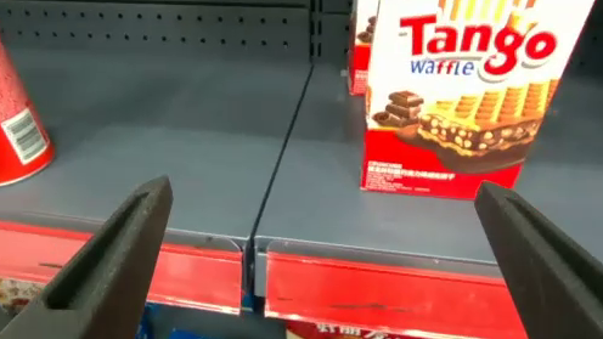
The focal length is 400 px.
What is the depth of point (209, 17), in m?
0.472
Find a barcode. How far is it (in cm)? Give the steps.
Location: (23, 136)
Edge pixels: (15, 117), (36, 157)
Size in pixels = sqrt((36 - 15)**2 + (157 - 117)**2) = 45 px
Real size ~ 3.1 cm
Depth = focal length * real size / size in pixels = 400 * 3.1 / 45 = 27.6 cm
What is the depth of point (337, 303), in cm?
24.1
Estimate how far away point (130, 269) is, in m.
0.091
